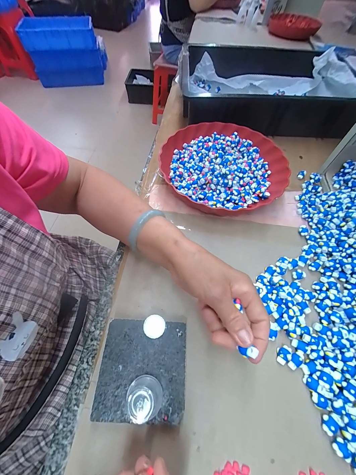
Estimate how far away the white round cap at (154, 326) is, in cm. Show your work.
Endpoints: (154, 314), (154, 339)
Physical span ≈ 3.1 cm
Apparent span = 339 - 314 = 25 px
Focal length ≈ 190 px
Depth = focal length × physical span / apparent span = 190 × 3.1 / 25 = 23.6 cm
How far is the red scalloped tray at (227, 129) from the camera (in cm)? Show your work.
Endpoints: (159, 169), (289, 169)
Physical span ≈ 26.6 cm
Apparent span = 289 - 159 = 130 px
Depth = focal length × physical span / apparent span = 190 × 26.6 / 130 = 38.9 cm
